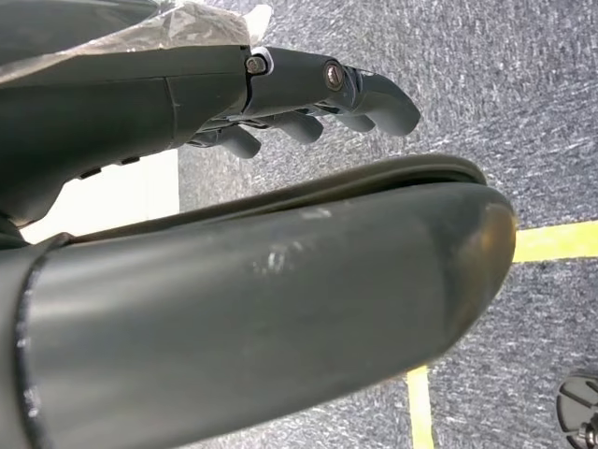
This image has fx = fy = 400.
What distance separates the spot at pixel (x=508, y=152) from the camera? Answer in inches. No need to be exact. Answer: 23 in
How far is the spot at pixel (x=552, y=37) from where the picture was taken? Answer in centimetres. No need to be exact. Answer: 54 cm
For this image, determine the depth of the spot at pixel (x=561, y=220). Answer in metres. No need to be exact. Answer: 0.54 m
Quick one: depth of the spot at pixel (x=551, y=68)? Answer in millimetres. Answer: 539 mm
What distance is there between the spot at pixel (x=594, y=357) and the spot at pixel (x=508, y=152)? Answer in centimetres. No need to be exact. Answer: 29 cm
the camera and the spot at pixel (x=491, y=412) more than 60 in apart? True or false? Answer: False
